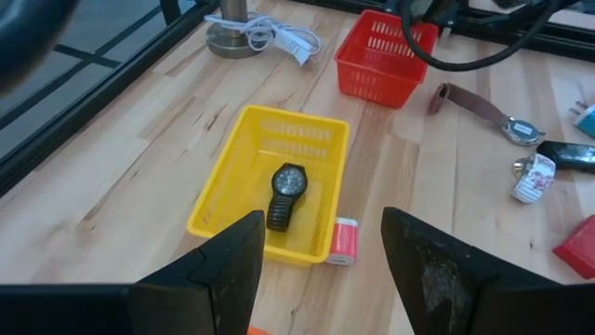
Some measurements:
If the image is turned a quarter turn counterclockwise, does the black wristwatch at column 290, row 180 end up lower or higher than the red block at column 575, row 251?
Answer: Lower.
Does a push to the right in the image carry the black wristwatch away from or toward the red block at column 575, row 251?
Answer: Toward.
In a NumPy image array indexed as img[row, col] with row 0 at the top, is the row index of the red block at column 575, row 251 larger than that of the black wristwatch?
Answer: Yes.
